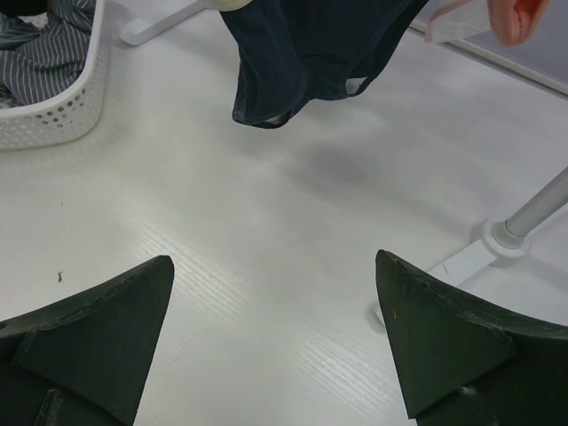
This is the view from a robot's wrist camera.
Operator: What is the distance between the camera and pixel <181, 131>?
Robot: about 47.5 centimeters
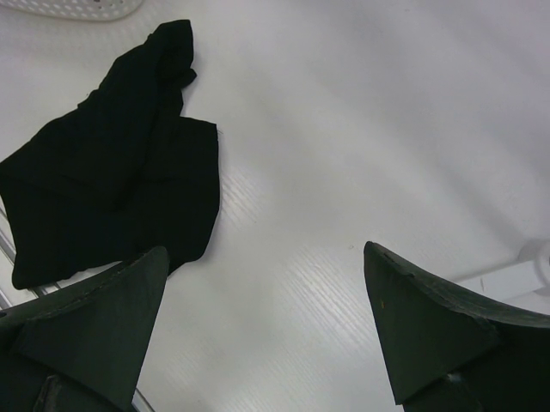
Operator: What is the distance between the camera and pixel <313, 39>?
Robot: about 39.9 centimeters
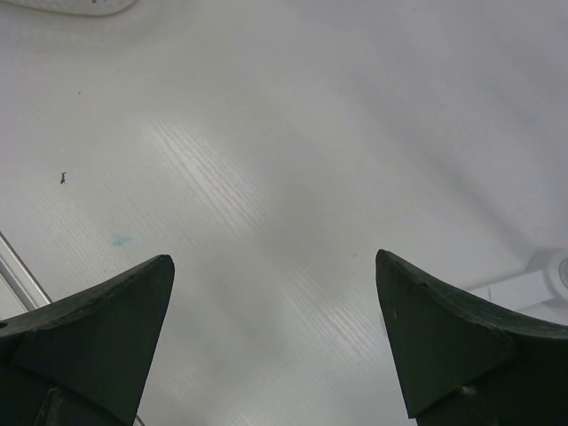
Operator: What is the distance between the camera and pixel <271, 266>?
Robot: about 33.3 centimeters
